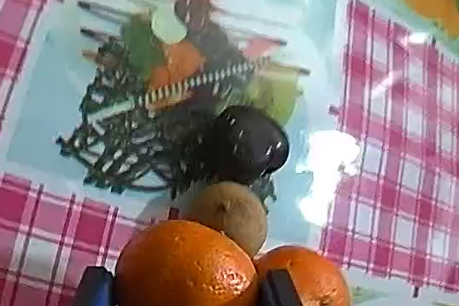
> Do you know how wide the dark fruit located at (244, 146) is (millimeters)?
27mm
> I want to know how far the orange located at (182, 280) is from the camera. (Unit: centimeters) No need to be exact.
11cm
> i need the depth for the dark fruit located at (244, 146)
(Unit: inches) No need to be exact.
7in
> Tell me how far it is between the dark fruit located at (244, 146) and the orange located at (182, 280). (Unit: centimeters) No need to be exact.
7cm
